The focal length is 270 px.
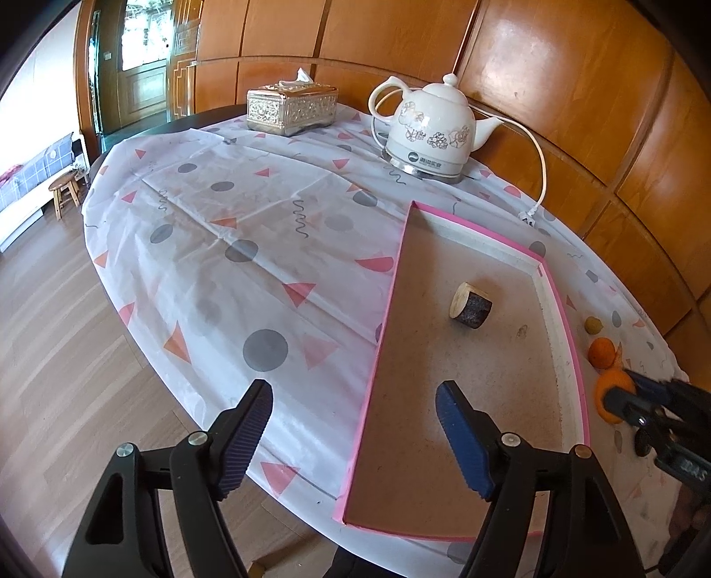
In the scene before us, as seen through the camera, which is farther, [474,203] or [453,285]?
[474,203]

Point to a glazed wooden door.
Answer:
(142, 66)

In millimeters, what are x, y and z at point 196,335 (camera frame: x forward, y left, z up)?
(178, 116, -19)

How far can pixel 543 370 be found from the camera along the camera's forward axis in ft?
0.681

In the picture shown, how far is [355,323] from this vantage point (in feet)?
0.660

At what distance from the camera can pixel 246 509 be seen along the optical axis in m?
0.472

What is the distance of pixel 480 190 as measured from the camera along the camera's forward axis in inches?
17.31

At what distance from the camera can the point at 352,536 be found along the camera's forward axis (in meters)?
0.128

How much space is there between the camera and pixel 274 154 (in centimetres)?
36.1

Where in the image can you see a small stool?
(62, 181)

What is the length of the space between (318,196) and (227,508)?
67.0cm

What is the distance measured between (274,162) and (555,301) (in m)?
0.409

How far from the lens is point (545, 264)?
0.270 metres

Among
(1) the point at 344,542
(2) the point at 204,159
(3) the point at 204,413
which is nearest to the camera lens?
(1) the point at 344,542

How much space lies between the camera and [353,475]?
0.109 m

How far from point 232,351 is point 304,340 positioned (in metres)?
0.051

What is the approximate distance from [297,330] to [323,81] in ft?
2.334

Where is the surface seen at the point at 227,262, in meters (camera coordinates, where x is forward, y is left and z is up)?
(0.213, 0.107, 0.040)

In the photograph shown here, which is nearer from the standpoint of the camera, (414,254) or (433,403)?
(433,403)
